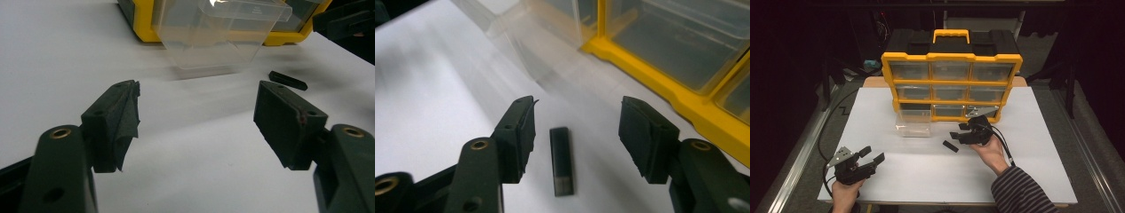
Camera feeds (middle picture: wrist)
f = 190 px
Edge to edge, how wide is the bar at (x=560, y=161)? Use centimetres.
Roughly 1.8 centimeters.
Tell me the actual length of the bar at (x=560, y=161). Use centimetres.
Approximately 5.9 centimeters.
